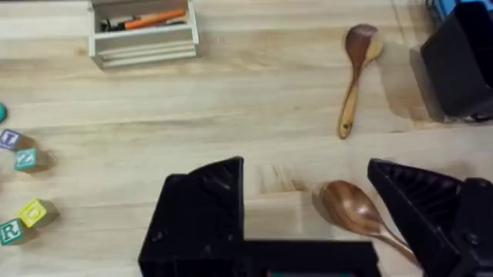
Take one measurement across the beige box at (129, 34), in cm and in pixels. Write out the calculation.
True span ≈ 18.8 cm
Edges: (90, 34), (197, 34)
Span in pixels = 197 - 90 = 107 px
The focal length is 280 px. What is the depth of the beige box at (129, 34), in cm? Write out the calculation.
Depth = focal length × true span / span in pixels = 280 × 18.8 / 107 = 49.2 cm
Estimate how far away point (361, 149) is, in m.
0.48
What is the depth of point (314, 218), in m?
0.44
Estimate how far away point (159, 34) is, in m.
0.50
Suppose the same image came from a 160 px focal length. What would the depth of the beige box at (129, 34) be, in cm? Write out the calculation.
Depth = focal length × true span / span in pixels = 160 × 18.8 / 107 = 28.1 cm
